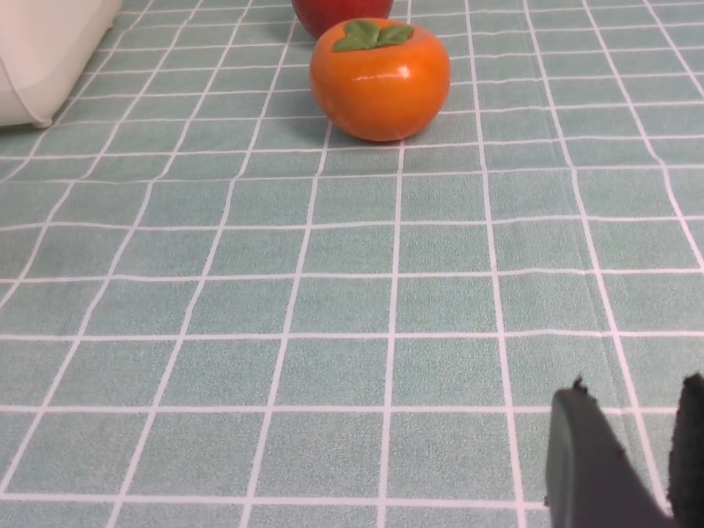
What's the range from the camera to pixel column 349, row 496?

0.243 metres

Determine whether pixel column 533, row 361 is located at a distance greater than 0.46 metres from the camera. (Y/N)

N

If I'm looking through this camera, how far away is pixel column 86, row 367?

0.305 metres

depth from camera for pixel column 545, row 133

0.417 metres

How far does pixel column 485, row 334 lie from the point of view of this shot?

0.294 metres

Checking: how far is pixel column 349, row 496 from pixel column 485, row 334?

0.096 metres

